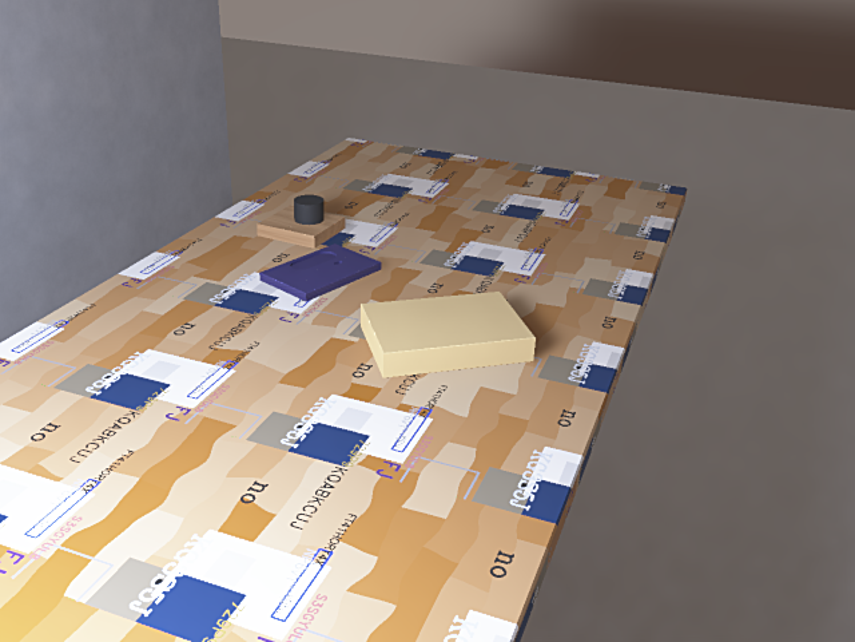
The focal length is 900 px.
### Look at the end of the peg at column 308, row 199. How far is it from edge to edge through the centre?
4.2 centimeters

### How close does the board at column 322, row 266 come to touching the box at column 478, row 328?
9.2 centimeters

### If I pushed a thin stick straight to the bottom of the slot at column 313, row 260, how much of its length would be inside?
0.3 centimeters

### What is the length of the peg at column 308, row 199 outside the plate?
3.0 centimeters

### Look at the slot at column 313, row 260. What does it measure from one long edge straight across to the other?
2.8 centimeters

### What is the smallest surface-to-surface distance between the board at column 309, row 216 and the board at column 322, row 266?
2.6 centimeters

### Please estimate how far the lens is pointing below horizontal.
28°

